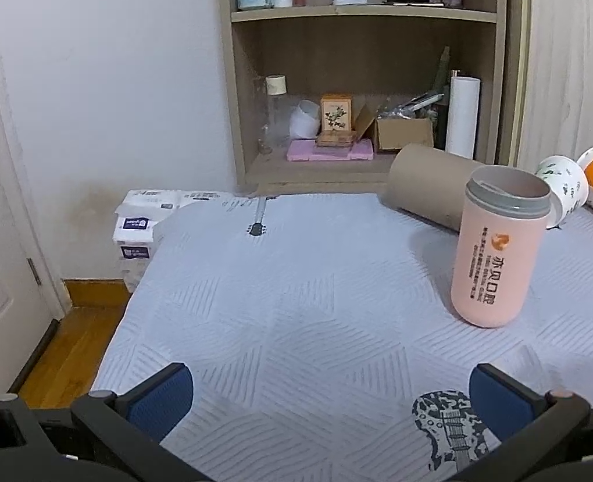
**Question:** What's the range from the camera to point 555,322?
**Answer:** 0.309m.

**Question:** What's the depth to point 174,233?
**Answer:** 0.473m.

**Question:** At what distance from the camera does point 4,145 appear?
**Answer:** 1.141m.

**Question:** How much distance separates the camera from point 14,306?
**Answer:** 1.233m.

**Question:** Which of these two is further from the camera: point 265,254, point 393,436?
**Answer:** Point 265,254.

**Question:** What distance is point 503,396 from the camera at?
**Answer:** 0.110m.

